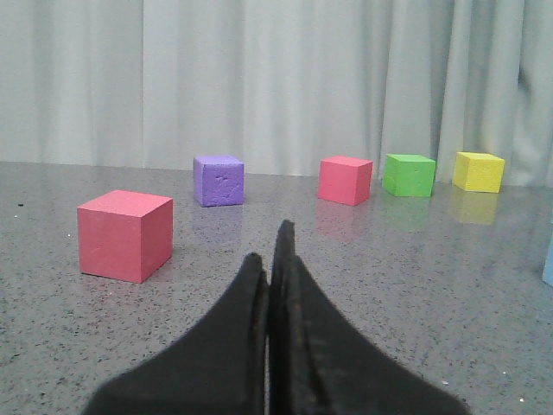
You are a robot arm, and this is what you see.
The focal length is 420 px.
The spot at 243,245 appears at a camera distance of 46 cm.
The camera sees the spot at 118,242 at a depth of 36 cm.
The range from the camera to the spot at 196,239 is 46 cm.
